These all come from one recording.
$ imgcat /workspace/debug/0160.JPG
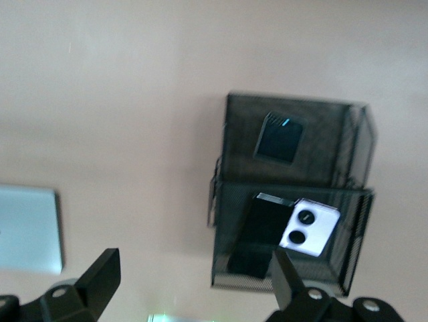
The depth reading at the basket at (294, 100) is 516 mm.
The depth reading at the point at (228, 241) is 595 mm.
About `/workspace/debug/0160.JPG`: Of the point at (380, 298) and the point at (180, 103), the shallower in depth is the point at (180, 103).
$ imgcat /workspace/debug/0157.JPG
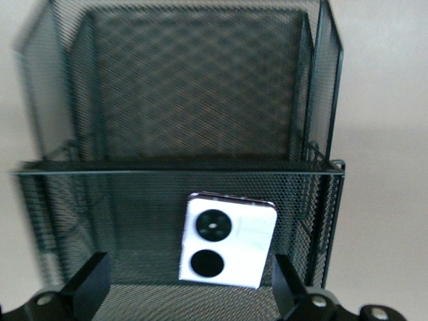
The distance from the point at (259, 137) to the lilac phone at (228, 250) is 160 mm.
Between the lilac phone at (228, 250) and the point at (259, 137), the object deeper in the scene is the point at (259, 137).
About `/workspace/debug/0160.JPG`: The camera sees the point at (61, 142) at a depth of 551 mm.
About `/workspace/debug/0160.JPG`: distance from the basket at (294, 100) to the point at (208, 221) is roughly 315 mm
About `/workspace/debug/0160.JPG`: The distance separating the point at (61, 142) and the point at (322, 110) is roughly 550 mm.
